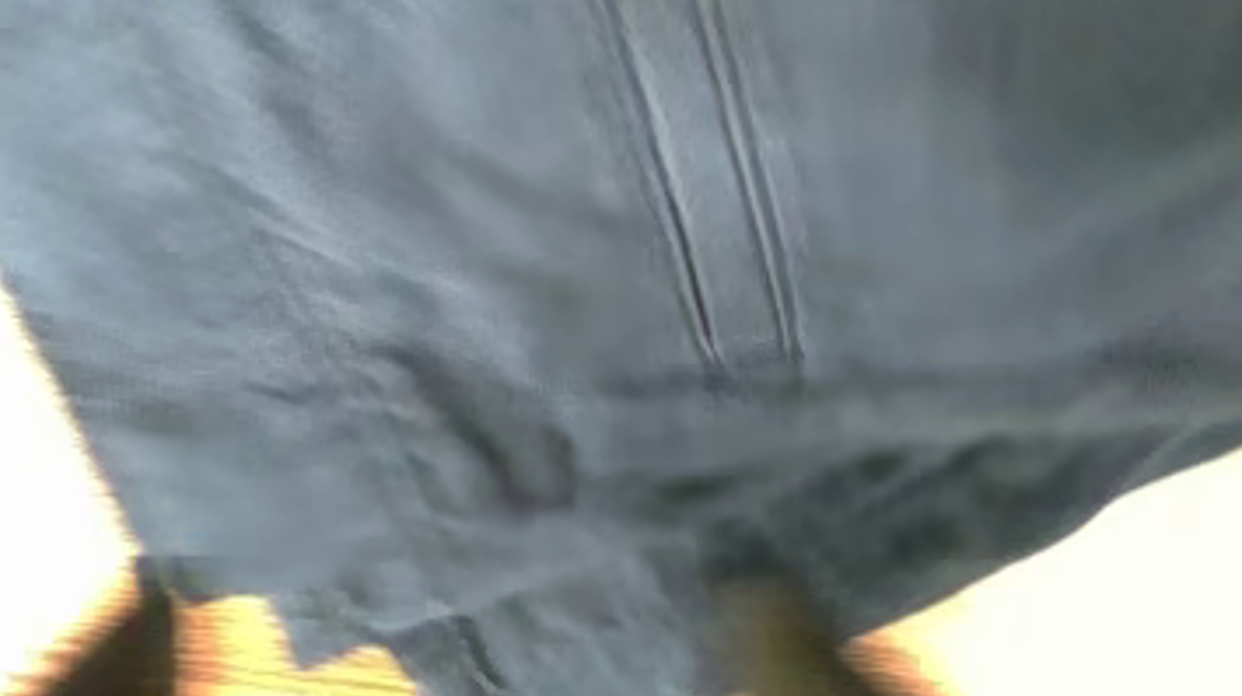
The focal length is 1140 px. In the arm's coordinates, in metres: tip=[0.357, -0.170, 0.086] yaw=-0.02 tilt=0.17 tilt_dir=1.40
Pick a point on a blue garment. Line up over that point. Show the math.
Blue garment: pixel (568, 215)
Going straight down, the gripper lands at: (455, 245)
Error right in the picture ≈ 0.019 m
Error up in the picture ≈ 0.005 m
Picture right, in the arm's axes = (cos(yaw), sin(yaw)) = (cos(-0.02), sin(-0.02)) = (1.000, -0.020)
Picture up, in the arm's axes = (-sin(yaw), cos(yaw)) = (0.020, 1.000)
Move = error right × picture right + error up × picture up = 0.019 × (1.000, -0.020) + 0.005 × (0.020, 1.000) = (0.019, 0.005) m
Target = tip + move = (0.357, -0.170) + (0.019, 0.005) = (0.376, -0.165) m
Distance to move = √(0.019² + 0.005²) = 0.01965 m
Lined up to begin with (within 0.02 m)? 0.01965 < 0.02, so yes
